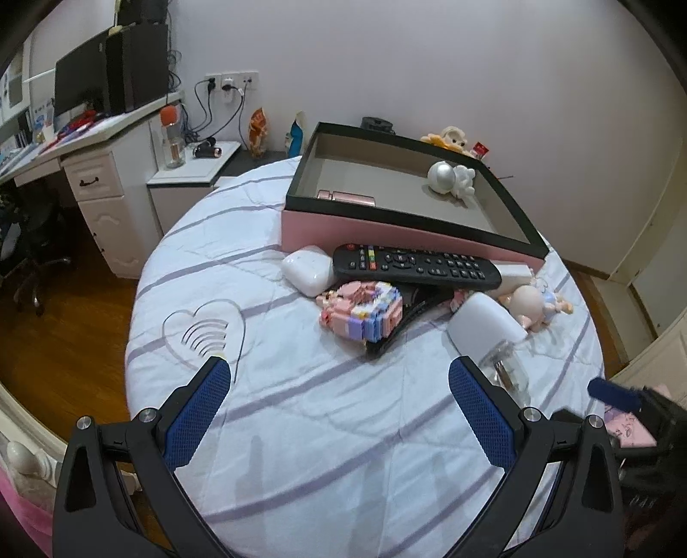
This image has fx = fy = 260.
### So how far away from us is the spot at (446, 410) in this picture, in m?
About 0.158 meters.

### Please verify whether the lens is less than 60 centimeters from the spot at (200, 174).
Nope

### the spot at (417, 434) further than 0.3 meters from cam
Nope

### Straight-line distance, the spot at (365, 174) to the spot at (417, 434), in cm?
33.1 centimeters or so.

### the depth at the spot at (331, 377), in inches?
The camera is 6.6 inches from the spot at (331, 377).

